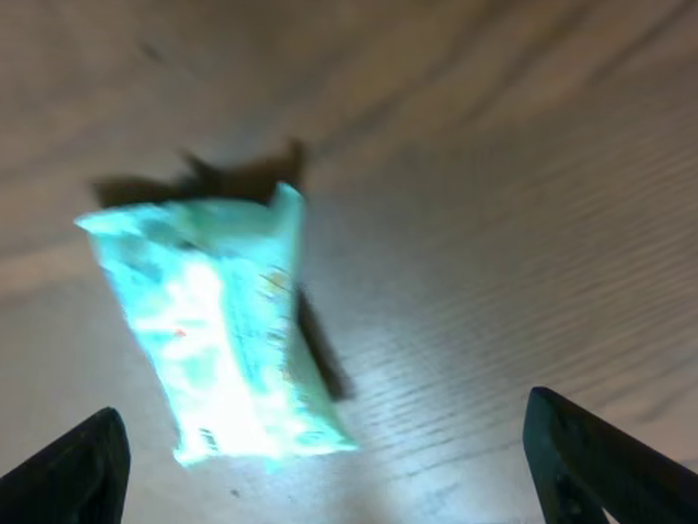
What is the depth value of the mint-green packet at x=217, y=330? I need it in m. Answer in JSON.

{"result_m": 0.179}

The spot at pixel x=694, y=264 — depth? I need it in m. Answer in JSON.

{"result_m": 0.231}

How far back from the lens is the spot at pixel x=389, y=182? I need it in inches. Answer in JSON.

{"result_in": 7.8}

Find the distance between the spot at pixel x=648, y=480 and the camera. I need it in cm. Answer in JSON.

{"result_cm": 6.5}

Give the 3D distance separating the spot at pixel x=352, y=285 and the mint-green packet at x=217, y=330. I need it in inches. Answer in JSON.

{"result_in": 2.5}

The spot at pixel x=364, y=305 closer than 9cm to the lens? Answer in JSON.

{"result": false}

